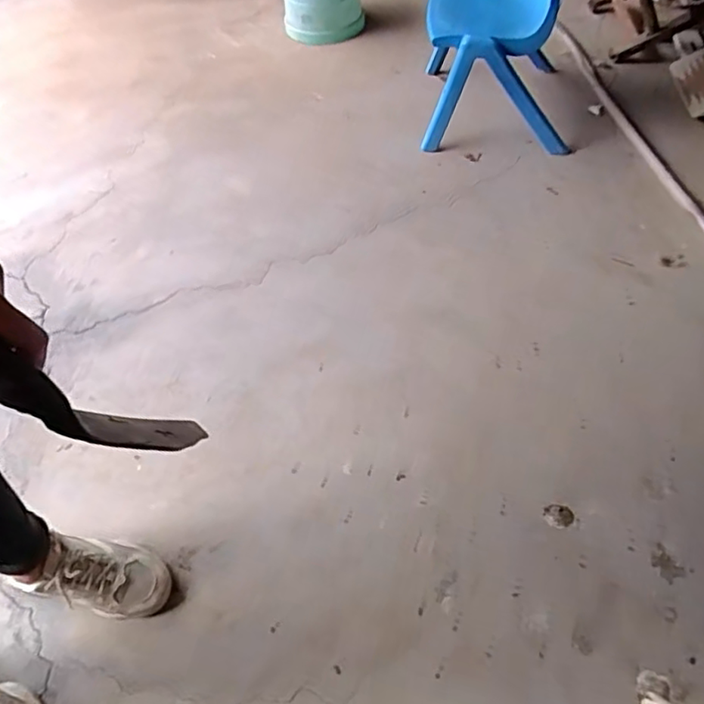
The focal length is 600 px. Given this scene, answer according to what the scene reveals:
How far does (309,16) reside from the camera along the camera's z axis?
1777mm

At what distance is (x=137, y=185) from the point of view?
151.3 centimetres

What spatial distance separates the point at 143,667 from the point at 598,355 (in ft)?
3.008

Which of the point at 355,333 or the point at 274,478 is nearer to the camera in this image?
the point at 274,478

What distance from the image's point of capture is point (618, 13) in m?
1.849

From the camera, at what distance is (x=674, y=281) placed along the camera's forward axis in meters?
1.223

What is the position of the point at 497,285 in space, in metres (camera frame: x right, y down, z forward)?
(0.311, -0.144, 1.267)

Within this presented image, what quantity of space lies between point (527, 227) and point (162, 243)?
0.846 m

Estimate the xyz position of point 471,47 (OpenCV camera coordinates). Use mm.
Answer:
(271, -691, 1305)

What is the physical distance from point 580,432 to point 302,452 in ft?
1.581

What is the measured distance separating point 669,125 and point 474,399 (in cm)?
106.7

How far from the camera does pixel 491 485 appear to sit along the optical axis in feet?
3.266

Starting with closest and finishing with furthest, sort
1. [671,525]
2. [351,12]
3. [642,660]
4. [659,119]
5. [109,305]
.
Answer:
[642,660] < [671,525] < [109,305] < [659,119] < [351,12]

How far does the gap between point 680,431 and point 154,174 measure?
1.354m

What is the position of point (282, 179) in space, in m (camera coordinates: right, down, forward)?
(-0.172, -0.430, 1.460)

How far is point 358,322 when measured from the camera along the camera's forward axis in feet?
3.883

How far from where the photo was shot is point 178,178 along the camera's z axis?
152.7 cm

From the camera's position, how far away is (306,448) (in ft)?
3.411

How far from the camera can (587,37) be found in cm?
203.9

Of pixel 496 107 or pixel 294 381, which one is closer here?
pixel 294 381

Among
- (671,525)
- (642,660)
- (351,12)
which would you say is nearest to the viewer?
(642,660)

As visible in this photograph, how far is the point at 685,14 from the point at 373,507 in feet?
5.979

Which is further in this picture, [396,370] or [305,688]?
[396,370]
